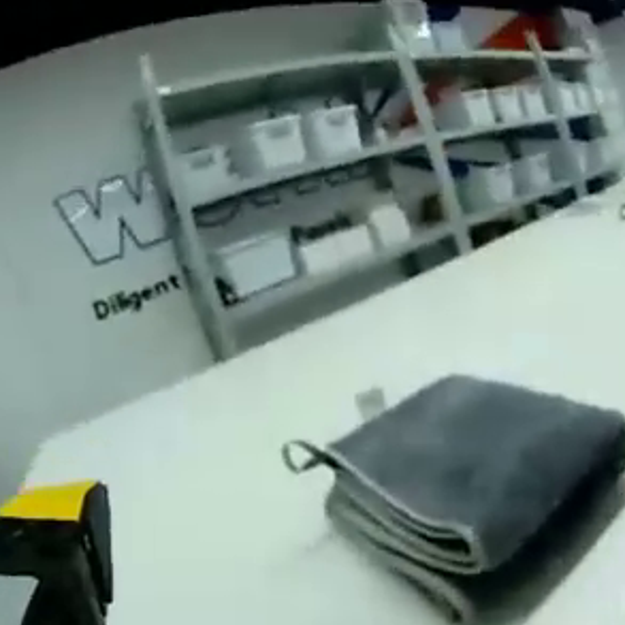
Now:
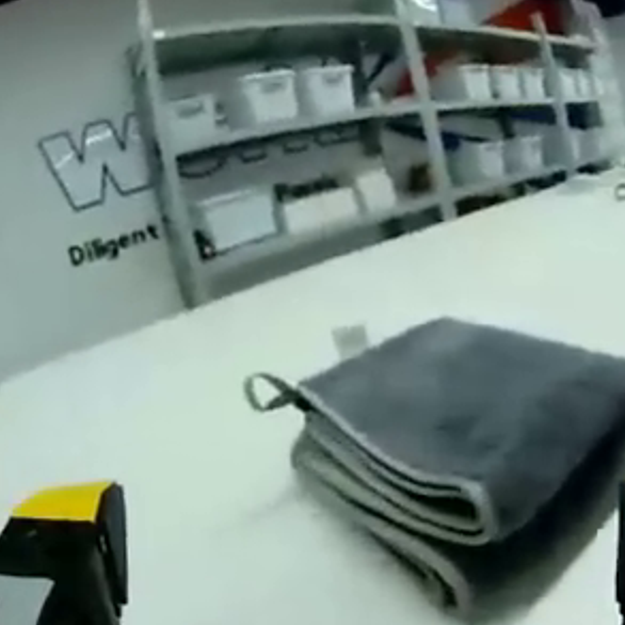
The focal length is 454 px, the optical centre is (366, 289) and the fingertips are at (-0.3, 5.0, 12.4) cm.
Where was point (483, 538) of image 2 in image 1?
[477, 568]
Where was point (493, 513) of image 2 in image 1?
[483, 549]
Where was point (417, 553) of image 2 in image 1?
[429, 582]
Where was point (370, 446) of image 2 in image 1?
[388, 497]
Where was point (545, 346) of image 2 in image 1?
[538, 398]
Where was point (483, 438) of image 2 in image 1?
[481, 485]
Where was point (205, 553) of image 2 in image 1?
[251, 592]
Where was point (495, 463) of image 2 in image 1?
[485, 510]
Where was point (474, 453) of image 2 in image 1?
[475, 498]
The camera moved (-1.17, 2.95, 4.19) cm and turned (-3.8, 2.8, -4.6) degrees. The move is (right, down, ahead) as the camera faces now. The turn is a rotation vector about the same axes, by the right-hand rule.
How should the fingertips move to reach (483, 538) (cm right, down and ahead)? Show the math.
In image 1: (477, 568)
Lens distortion: large, but it has little effect on this depth
With the camera's turn undone = (477, 568) rotated by (3.8, -2.8, 4.6) degrees = (430, 532)
Parallax in x = 430 - 483 = -53 px
Pixels from centre = 430 - 366 = 64 px
Depth = (focal length * move right - pixels from centre * move ahead) / parallax = (454 * (-1.17) - 64 * 4.19) / (-53) = (-531.18 - 268.16) / (-53) = -799.34 / (-53) = 15.1 cm
Right of the camera ~ 4.5 cm
Down from the camera ~ 9.6 cm
From the fingertips = (right, down, depth) - fingertips = (4.5, 9.6, 15.1) - (-0.3, 5.0, 12.4) = (4.8, 4.6, 2.7) cm
Would closing now pinch that exact spot? no
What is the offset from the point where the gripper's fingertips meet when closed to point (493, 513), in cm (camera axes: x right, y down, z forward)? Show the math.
In image 1: (483, 549)
Lens distortion: large, but it has little effect on this depth
With the camera's turn undone = (483, 549) rotated by (3.8, -2.8, 4.6) degrees = (437, 515)
Parallax in x = 437 - 493 = -56 px
Pixels from centre = 437 - 366 = 71 px
Depth = (focal length * move right - pixels from centre * move ahead) / parallax = (454 * (-1.17) - 71 * 4.19) / (-56) = (-531.18 - 297.49) / (-56) = -828.67 / (-56) = 14.8 cm
Right of the camera ~ 4.7 cm
Down from the camera ~ 8.3 cm
From the fingertips = (right, down, depth) - fingertips = (4.7, 8.3, 14.8) - (-0.3, 5.0, 12.4) = (5.0, 3.3, 2.4) cm
Would closing now pinch that exact spot? no
